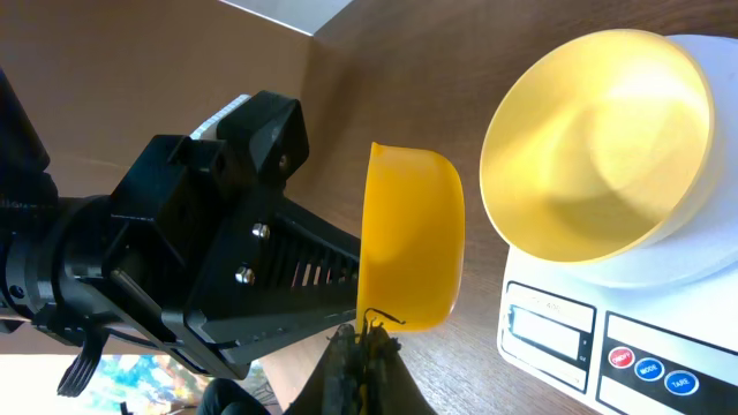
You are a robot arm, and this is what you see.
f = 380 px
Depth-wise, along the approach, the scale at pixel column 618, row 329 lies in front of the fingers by 9.6cm.
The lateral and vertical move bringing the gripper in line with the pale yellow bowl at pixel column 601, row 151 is 13.9cm to the right and 0.9cm up.
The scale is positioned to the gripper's right.
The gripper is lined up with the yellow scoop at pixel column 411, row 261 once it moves 1.4cm to the right and 0.7cm up.
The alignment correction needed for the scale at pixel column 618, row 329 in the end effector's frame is 14.6cm to the right and 8.3cm down.
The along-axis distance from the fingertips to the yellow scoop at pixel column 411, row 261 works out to 2.8cm.
